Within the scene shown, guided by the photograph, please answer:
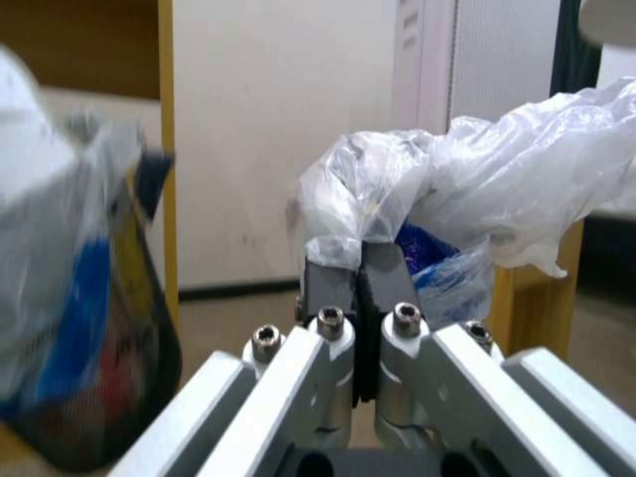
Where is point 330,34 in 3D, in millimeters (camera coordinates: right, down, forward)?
(57, -703, 1500)

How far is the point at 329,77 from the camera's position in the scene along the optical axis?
1522 mm

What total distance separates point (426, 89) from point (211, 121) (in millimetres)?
846

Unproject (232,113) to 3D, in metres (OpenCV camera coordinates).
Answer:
(-0.365, -0.382, 1.349)

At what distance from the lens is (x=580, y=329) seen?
1.371m

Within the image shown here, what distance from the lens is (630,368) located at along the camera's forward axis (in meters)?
1.077

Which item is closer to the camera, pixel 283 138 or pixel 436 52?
pixel 436 52

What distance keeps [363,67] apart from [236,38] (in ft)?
2.049

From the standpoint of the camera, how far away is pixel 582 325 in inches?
55.20

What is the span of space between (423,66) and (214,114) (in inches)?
32.46

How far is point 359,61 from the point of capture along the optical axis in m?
1.581

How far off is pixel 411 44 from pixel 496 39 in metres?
0.277

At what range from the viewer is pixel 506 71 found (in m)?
1.097

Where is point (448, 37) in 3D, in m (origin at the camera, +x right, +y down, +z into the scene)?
(0.410, -0.465, 1.003)

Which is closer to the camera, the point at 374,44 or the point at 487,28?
the point at 487,28

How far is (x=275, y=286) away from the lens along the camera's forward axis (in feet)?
5.029

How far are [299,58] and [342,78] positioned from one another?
22.6 centimetres

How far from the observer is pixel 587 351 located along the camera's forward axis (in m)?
1.183

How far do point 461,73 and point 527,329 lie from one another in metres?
0.627

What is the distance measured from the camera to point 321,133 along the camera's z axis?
60.36 inches

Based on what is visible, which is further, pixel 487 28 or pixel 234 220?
pixel 234 220
